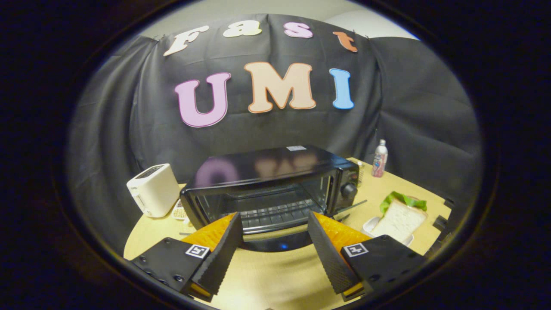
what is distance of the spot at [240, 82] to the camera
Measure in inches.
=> approx. 22.8 inches
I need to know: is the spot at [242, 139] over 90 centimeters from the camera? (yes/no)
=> no
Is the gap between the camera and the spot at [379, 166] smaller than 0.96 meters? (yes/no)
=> yes
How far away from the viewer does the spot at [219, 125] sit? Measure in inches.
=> approx. 25.2 inches
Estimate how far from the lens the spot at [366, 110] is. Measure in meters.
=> approx. 0.769 meters
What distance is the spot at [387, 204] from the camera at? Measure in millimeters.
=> approx. 239 millimeters
